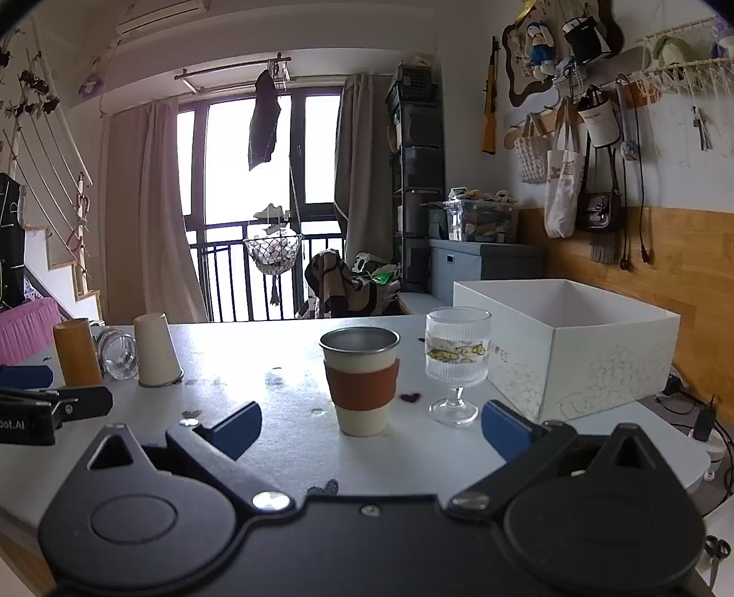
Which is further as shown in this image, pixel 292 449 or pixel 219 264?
pixel 219 264

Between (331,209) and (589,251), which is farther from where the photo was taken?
(331,209)

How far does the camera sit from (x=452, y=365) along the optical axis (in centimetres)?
33.9

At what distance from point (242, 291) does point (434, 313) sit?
102.04 inches

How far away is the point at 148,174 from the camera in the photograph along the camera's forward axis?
216.7 centimetres

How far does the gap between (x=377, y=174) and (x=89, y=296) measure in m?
2.25

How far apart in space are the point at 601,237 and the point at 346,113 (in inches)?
82.47

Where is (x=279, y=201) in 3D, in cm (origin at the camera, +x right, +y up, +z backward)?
(-77.6, 94.4, -256.1)

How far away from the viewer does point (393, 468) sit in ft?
0.96

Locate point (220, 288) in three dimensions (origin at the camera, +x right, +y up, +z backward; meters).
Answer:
(-1.300, 0.261, -2.651)

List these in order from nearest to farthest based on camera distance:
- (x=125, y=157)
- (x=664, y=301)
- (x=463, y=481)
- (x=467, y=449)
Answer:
(x=463, y=481), (x=467, y=449), (x=664, y=301), (x=125, y=157)

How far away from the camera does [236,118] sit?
7.724ft

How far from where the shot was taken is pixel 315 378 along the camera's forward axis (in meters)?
0.49

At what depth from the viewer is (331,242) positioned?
8.698 ft

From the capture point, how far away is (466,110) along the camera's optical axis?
1.83 m

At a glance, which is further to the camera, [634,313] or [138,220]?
[138,220]

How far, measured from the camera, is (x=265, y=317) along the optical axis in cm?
274.5

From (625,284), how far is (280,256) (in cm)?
180.3

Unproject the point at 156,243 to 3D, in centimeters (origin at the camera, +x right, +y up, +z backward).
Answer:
(-180.0, 62.6, -234.3)

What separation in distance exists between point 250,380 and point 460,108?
2.10 m

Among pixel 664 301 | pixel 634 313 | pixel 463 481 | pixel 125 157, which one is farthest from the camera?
pixel 125 157

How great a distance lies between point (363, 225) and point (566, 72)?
1803mm

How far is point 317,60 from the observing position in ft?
6.30
